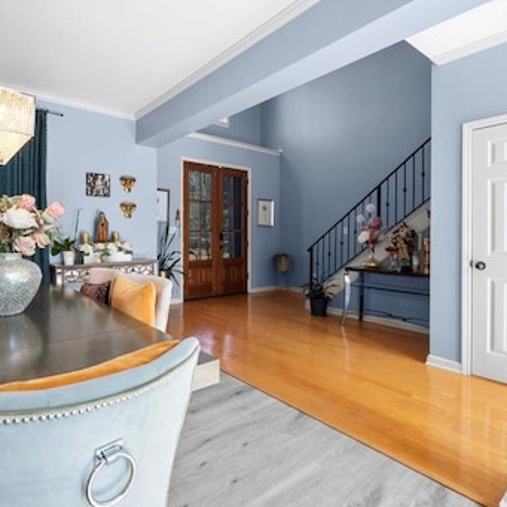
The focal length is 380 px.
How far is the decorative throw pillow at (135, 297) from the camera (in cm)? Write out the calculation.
Opposite edges: (115, 276), (154, 326)
Actual size ≈ 32.1 cm
Apparent size = √((154 − 115)² + (326 − 276)²) = 63 px
Distance from the camera = focal length × actual size / apparent size = 380 × 32.1 / 63 = 193.6 cm
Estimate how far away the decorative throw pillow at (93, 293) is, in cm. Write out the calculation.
Opposite edges: (79, 291), (110, 291)
Actual size ≈ 18.7 cm
Apparent size = 110 − 79 = 31 px
Distance from the camera = focal length × actual size / apparent size = 380 × 18.7 / 31 = 229.2 cm
